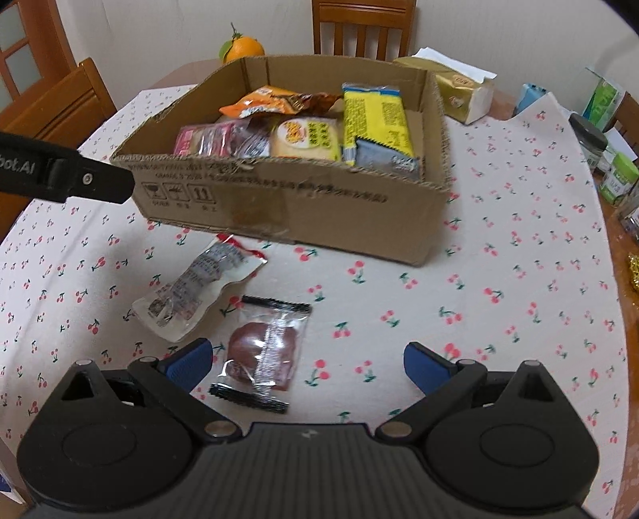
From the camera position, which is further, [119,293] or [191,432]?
[119,293]

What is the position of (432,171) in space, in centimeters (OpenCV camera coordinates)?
(9.4, -7.8, 20.4)

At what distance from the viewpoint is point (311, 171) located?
0.161 m

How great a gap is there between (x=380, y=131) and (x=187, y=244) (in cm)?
20.6

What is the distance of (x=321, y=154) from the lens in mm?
223

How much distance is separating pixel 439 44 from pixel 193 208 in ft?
3.943

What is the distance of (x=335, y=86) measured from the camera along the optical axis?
330mm

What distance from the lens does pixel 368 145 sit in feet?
0.769

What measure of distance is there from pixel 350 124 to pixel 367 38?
981mm

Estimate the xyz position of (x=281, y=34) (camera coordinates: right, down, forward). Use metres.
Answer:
(-0.121, -1.007, 0.947)

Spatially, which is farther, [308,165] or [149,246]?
[149,246]

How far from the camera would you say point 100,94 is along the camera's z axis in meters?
0.410

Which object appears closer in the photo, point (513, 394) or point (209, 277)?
point (513, 394)

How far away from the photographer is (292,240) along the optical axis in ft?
0.735

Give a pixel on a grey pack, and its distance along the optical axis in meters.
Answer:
(387, 157), 0.224 meters

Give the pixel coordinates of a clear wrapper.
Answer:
(262, 351)

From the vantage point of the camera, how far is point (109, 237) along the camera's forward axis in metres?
0.248

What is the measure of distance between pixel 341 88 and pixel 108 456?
409 millimetres

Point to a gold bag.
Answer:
(459, 96)

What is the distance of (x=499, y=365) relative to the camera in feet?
0.557
